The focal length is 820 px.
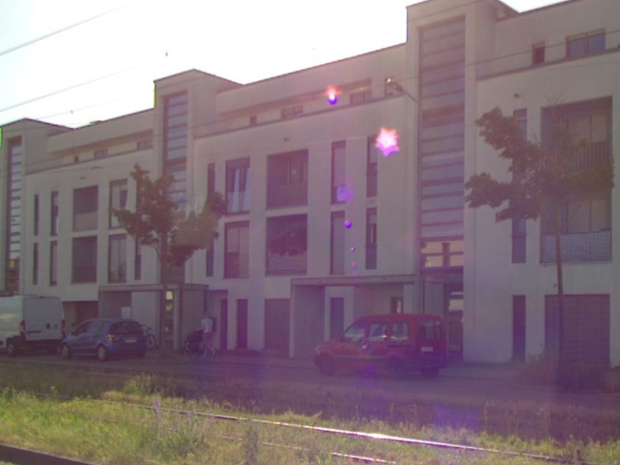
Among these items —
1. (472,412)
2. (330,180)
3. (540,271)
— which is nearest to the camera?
(472,412)

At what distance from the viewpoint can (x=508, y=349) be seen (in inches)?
1082

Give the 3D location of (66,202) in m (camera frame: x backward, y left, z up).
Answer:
(-47.12, 13.68, 1.55)

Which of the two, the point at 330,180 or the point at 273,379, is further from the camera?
the point at 330,180

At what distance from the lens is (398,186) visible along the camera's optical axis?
103 ft

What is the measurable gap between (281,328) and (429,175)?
913 cm

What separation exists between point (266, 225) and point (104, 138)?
15650 millimetres

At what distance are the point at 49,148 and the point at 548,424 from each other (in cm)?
4495

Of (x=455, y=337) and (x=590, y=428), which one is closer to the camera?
(x=590, y=428)

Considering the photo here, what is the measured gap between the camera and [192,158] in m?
39.8

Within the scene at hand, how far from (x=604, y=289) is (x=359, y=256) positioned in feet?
33.2

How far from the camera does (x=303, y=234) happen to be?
3668 centimetres

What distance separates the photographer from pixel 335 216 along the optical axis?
33.5 meters

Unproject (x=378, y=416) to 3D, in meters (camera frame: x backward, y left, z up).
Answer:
(-12.68, -1.09, -2.81)

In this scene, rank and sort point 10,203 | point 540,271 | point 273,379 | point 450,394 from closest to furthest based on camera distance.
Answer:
1. point 450,394
2. point 273,379
3. point 540,271
4. point 10,203

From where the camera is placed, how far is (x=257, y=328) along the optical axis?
35947mm

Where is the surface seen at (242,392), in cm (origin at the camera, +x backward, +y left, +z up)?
(-1776, 146, -339)

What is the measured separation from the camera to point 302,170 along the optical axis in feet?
121

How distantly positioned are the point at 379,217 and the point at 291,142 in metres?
5.93

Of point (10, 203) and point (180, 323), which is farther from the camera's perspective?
point (10, 203)

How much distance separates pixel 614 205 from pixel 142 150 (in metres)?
28.7

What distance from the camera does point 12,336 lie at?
34457 millimetres

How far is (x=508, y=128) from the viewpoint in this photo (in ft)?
61.5
